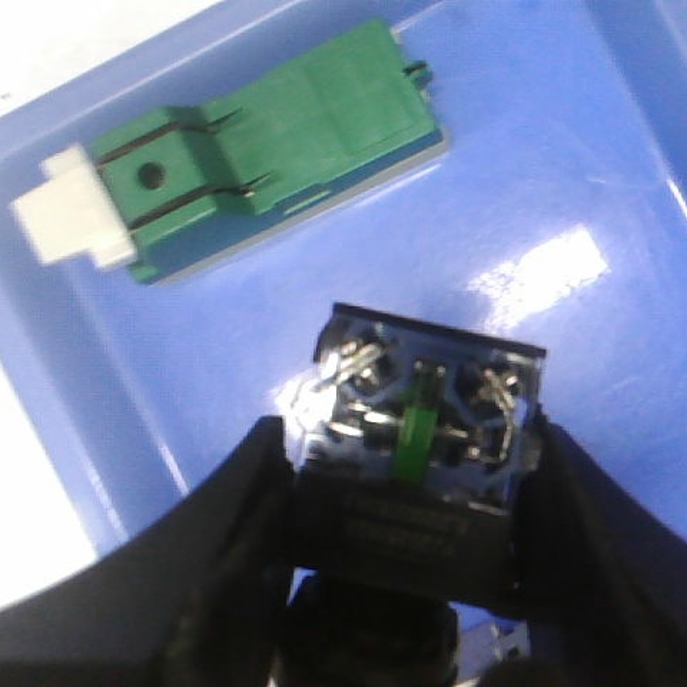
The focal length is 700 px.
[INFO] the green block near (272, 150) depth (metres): 0.23
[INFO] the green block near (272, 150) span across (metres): 0.05
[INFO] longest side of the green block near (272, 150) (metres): 0.10
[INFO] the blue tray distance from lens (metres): 0.25
